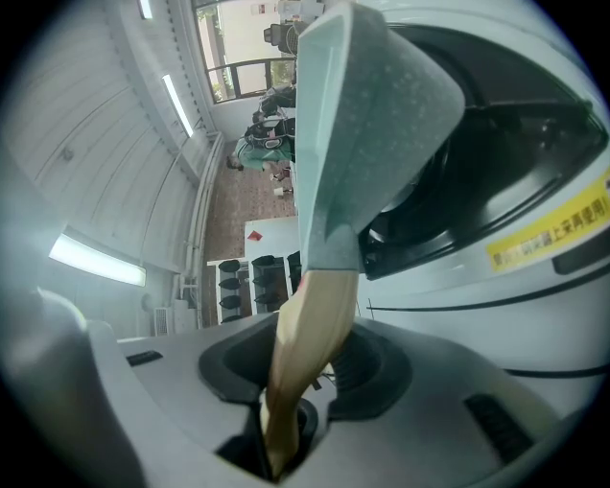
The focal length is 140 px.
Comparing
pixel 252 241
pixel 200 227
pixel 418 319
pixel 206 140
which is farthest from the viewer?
pixel 206 140

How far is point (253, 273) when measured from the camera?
1650 millimetres

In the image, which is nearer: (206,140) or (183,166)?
(183,166)

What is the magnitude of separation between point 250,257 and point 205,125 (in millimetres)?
3875

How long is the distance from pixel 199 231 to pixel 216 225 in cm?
35.7

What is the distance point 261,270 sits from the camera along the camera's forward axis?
70.77 inches

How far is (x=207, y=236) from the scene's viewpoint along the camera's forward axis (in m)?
2.428

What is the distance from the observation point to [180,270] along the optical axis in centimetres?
179.9

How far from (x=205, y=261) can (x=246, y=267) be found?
1.077 m

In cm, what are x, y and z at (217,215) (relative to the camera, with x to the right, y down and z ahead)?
(-175.4, -57.4, 259.6)

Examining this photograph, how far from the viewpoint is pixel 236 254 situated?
2381 mm

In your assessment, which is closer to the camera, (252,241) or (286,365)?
(286,365)

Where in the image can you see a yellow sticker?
(554, 224)

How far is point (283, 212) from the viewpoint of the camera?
8.949ft

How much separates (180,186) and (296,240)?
2517 millimetres

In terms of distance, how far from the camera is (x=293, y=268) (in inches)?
67.76

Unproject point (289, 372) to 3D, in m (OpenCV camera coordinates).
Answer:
(-0.009, 0.075, 0.067)

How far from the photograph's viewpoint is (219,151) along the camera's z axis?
9.879 feet
